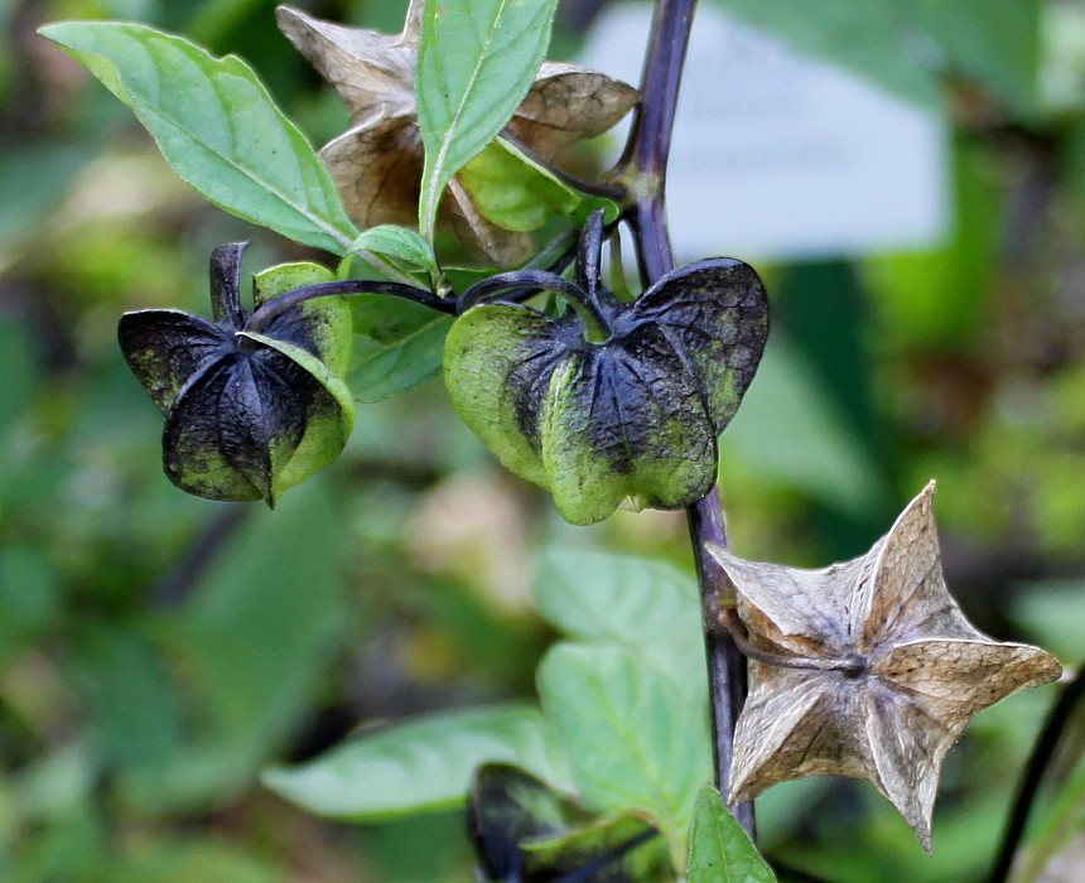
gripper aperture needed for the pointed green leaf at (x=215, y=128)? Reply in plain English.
That'd be about 13 mm.

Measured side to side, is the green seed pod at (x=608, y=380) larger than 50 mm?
no

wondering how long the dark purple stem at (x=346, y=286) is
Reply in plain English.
20 mm or so.

